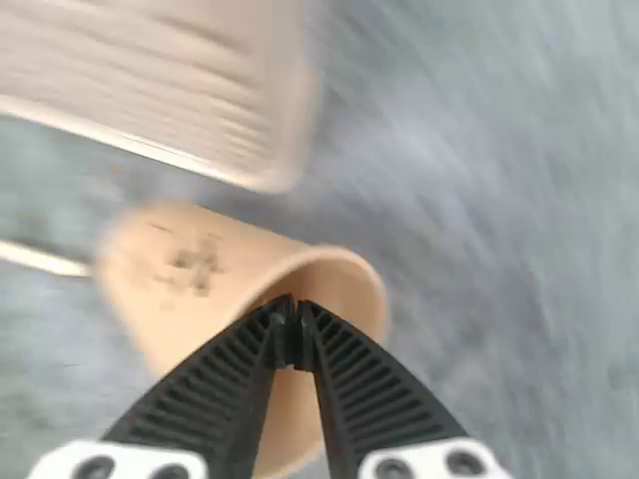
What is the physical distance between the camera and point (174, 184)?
0.213 m

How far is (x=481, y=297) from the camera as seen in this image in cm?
22.0

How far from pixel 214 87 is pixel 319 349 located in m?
0.152

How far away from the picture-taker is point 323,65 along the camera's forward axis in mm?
222

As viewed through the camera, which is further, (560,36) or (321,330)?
(560,36)

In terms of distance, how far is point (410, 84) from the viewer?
0.739 ft

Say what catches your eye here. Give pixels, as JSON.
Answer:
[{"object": "cup", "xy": [191, 280]}]

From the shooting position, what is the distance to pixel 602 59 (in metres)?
0.234

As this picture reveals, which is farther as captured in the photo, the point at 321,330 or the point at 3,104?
the point at 3,104

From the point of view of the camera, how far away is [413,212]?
0.221m

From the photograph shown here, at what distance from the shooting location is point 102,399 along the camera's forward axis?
0.663ft

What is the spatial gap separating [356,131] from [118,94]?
0.372 feet

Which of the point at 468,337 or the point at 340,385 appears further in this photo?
the point at 468,337

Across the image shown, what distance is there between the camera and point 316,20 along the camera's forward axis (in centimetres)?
22.4

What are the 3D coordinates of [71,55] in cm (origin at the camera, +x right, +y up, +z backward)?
(-12.0, 8.6, -20.9)

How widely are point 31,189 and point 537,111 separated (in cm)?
24.7

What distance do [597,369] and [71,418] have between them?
247 millimetres

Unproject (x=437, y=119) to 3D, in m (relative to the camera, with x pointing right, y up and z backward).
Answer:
(0.054, 0.060, -0.225)
